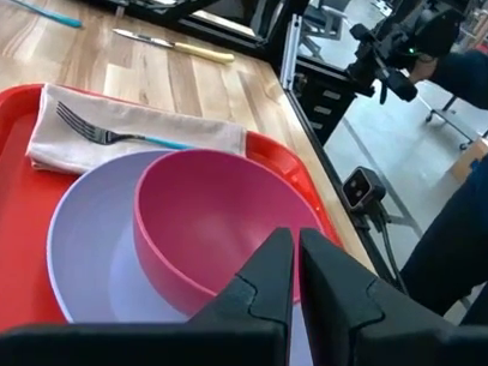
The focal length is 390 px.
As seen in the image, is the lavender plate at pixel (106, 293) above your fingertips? No.
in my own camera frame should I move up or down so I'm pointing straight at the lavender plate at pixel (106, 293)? Down.
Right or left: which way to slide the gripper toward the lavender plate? Left.
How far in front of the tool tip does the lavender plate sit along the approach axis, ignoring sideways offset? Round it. 14 centimeters.
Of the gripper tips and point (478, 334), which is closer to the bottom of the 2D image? Point (478, 334).
